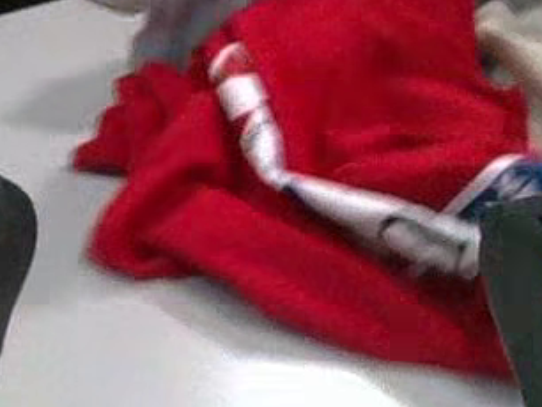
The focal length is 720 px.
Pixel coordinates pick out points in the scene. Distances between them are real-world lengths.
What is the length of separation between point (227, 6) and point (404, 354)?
24.8 centimetres

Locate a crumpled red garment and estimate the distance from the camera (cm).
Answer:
(369,144), 35.0 cm

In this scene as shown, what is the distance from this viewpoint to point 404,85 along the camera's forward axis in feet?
1.223

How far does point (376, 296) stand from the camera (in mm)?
304

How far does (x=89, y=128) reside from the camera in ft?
1.608

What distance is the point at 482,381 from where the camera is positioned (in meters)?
0.294

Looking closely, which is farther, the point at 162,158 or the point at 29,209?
the point at 162,158

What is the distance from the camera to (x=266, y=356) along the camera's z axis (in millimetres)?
305

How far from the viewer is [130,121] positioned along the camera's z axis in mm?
420

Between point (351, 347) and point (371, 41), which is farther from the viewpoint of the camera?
point (371, 41)

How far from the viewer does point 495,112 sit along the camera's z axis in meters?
0.376

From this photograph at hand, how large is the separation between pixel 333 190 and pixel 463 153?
5.6 centimetres

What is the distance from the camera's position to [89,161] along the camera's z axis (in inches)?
17.11

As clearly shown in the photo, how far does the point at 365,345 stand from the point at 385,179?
72mm

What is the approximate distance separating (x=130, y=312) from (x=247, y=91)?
127mm

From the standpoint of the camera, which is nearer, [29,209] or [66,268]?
[29,209]

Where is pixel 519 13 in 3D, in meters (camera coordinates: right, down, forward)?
(0.171, -0.133, 0.514)

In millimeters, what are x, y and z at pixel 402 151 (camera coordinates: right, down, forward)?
(60, -25, 344)
